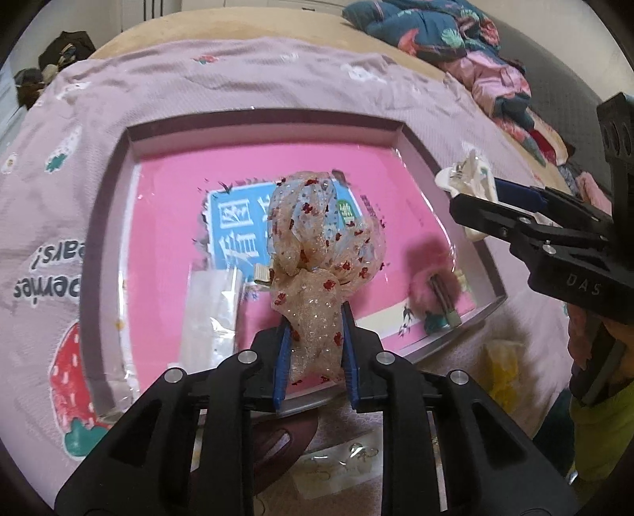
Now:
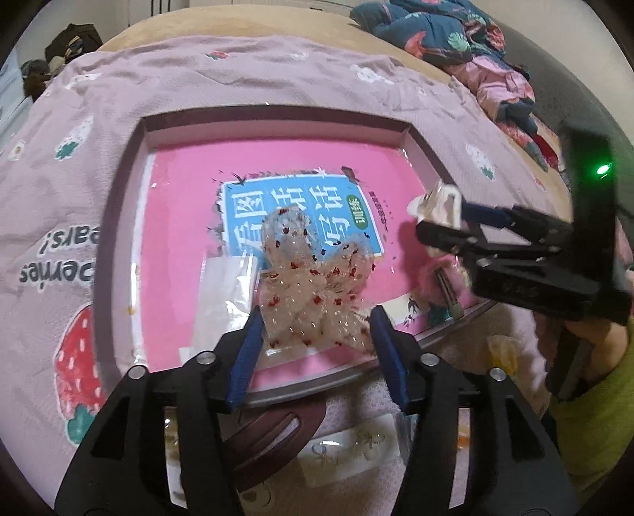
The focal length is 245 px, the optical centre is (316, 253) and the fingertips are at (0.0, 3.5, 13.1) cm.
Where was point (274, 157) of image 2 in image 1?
[261, 163]
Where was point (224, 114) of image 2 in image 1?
[210, 120]
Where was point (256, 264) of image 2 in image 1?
[241, 278]
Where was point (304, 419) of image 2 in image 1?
[296, 434]
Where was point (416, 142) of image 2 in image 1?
[410, 141]
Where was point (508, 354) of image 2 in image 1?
[509, 358]
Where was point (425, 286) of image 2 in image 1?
[420, 293]
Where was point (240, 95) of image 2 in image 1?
[228, 99]
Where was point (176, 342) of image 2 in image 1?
[164, 358]
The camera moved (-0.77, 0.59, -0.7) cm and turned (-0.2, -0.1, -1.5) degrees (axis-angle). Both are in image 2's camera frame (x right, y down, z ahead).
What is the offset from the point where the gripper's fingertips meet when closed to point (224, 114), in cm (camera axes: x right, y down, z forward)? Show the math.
Same point in image 1: (210, 120)
Lens distortion: too large to triangulate
Depth ≈ 19.0 cm
Right of the camera ≈ -8.6 cm
Down from the camera ≈ -12.9 cm
Offset = (right, down, depth) - fingertips = (-8.6, -12.9, 19.0) - (0.0, 3.5, 13.1) = (-8.6, -16.4, 5.9) cm
Would closing now pinch that exact spot? no
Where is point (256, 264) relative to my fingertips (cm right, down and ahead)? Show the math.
Same point in image 1: (241, 278)
Lens distortion: too large to triangulate
Depth ≈ 14.3 cm
Right of the camera = (x - centre x) × depth / focal length = (256 - 316) × 14.3 / 245 = -3.5 cm
Down from the camera = (y - centre y) × depth / focal length = (264 - 253) × 14.3 / 245 = 0.6 cm
Offset = (right, down, depth) - fingertips = (-3.5, 0.6, 14.3) - (0.0, 3.5, 13.1) = (-3.5, -2.9, 1.2) cm
Would closing now pinch that exact spot? no
